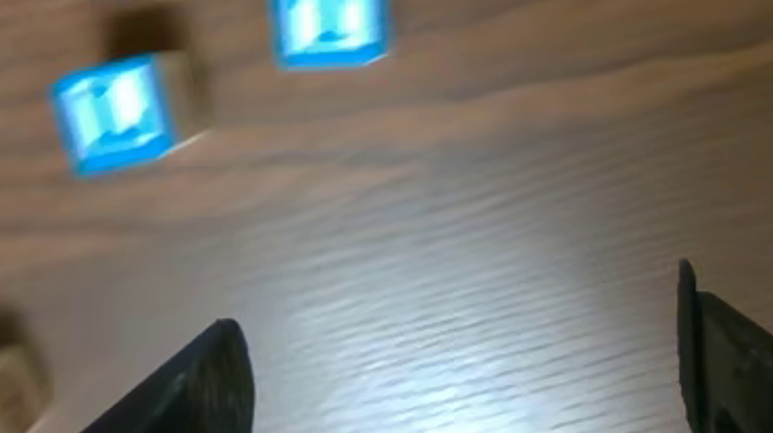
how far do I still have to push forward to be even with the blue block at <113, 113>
Around 11.5cm
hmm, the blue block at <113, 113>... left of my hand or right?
Left
